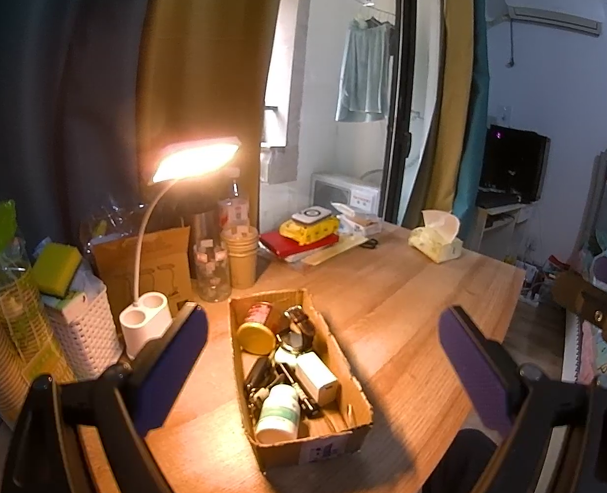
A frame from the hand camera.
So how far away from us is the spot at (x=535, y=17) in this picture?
Approx. 118.3 cm.
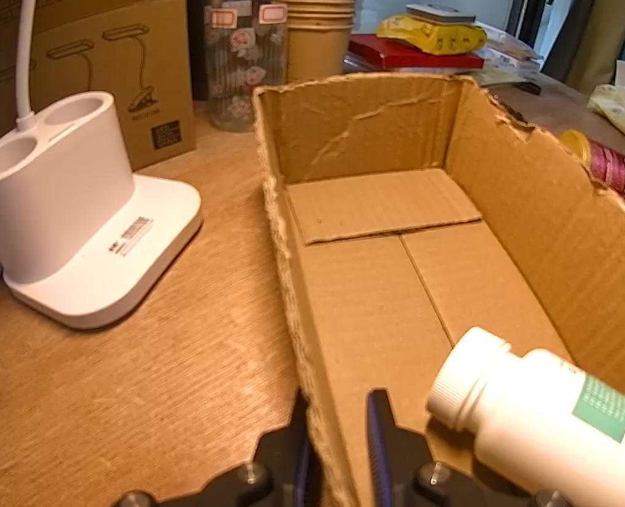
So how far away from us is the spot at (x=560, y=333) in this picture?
Approx. 14.4 cm.
